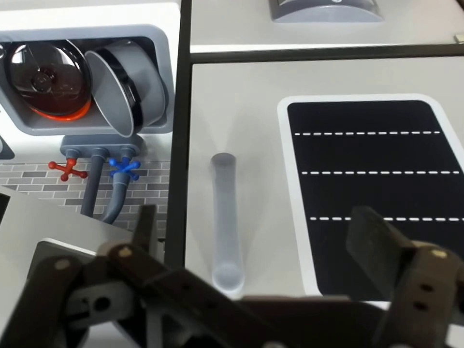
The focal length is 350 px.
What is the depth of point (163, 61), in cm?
44.2
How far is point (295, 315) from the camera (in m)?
0.091
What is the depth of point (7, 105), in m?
0.521
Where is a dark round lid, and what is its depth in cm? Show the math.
Pixel: (50, 78)
Edge pixels: (10, 81), (89, 75)
Apparent size = √((89 − 10)² + (81 − 75)²) = 79 px
Real size ≈ 10.9 cm
Depth = focal length × real size ÷ apparent size = 350 × 10.9 ÷ 79 = 48.3 cm
